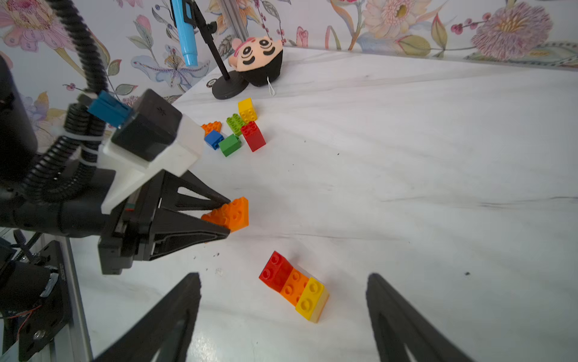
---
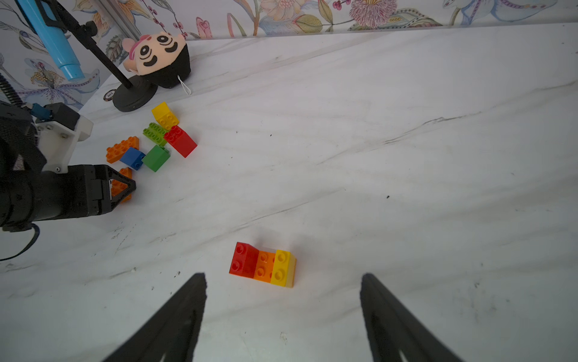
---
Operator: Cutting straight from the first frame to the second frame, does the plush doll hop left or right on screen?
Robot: left
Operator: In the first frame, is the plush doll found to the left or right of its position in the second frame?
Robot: right
